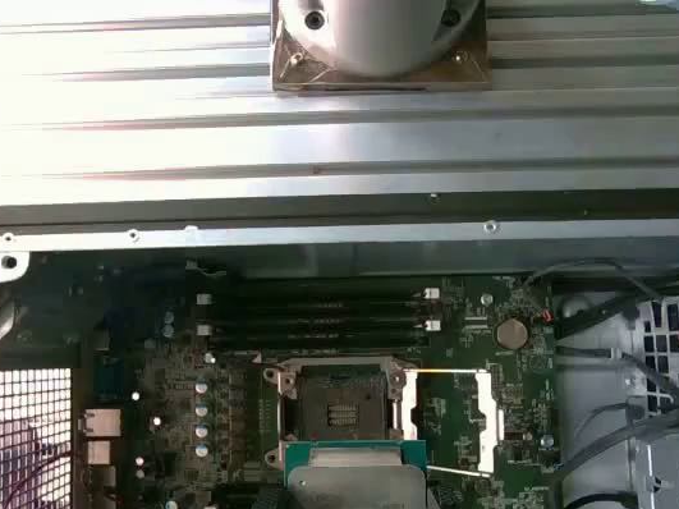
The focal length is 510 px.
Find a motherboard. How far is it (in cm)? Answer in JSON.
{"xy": [221, 370], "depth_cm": 34.0}
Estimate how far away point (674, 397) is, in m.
0.301
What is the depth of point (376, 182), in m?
0.370
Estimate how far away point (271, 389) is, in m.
0.338
